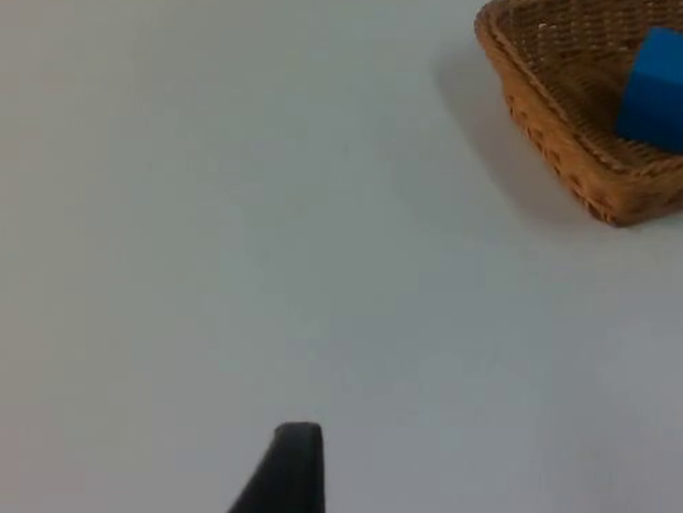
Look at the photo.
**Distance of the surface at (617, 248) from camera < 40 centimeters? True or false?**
false

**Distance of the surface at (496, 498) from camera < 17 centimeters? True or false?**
false

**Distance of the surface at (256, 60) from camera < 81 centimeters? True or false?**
true

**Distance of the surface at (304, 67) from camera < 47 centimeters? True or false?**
false

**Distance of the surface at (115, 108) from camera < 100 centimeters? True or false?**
true

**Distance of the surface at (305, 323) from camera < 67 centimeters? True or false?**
true

